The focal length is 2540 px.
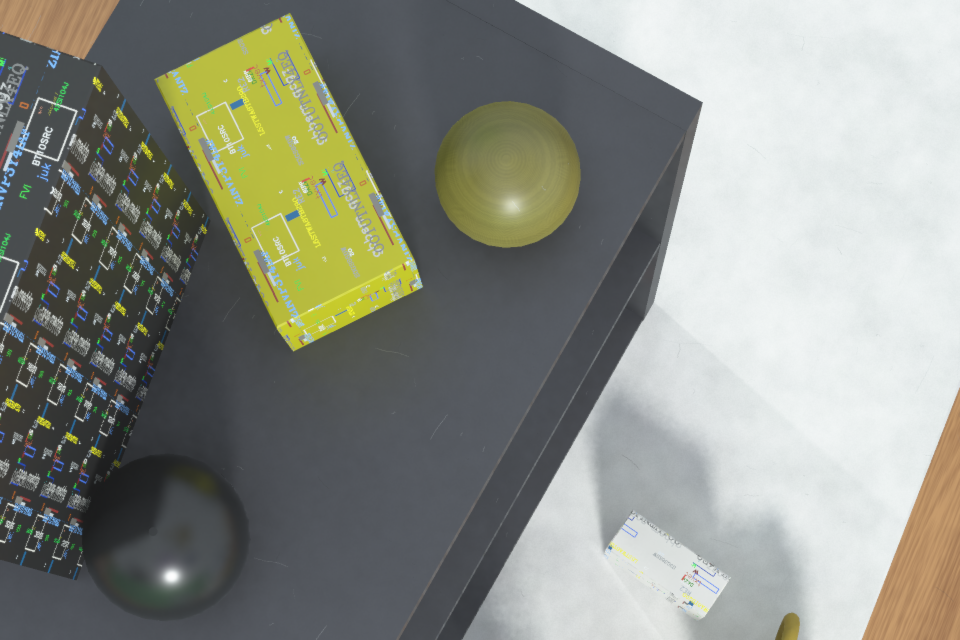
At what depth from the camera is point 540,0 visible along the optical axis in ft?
5.914

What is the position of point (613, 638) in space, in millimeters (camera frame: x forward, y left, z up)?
(1733, -91, -217)

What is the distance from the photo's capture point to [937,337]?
1.758m

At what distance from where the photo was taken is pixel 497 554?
1728mm

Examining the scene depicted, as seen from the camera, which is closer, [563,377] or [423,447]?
[423,447]

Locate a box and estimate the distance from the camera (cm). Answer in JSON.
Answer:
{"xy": [290, 182], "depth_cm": 111.3}

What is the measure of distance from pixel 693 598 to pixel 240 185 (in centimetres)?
63.7

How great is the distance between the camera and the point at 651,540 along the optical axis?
1.658 m

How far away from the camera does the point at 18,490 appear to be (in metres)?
0.992

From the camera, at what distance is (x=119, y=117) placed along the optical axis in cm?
95.0

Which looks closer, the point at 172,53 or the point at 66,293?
the point at 66,293

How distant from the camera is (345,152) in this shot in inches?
43.88

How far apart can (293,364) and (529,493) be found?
0.581 meters

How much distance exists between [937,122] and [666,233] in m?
0.386

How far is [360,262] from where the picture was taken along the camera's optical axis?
1107 mm

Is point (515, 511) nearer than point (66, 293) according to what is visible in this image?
No

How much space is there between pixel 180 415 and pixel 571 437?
1.976ft

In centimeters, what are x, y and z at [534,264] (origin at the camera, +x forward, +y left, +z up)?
(117.8, -2.5, 2.6)
